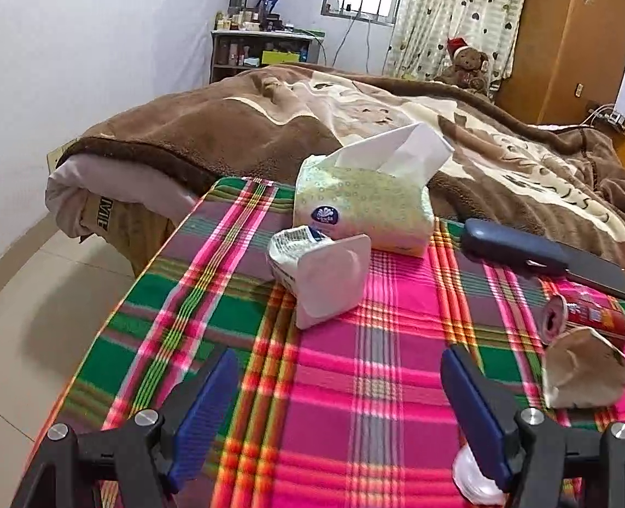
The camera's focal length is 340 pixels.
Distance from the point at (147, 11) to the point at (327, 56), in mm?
They're about 1456 mm apart.

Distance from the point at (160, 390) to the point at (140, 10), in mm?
They're about 1714 mm apart.

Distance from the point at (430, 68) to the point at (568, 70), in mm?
They're about 1073 mm apart.

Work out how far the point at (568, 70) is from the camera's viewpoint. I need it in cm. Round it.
Somewhere near 133 cm.

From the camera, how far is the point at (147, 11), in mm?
1169 mm or so.

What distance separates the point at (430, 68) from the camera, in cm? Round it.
It's roughly 216 cm from the lens.

